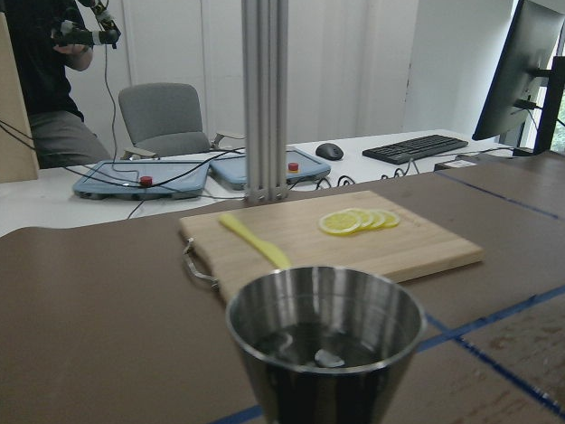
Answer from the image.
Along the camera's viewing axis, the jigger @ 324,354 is 4.9 inches out.
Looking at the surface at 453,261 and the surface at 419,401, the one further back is the surface at 453,261.
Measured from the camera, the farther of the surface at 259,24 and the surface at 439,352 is the surface at 259,24.
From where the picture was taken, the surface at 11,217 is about 34.1 inches away.
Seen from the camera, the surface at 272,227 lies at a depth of 22.3 inches.
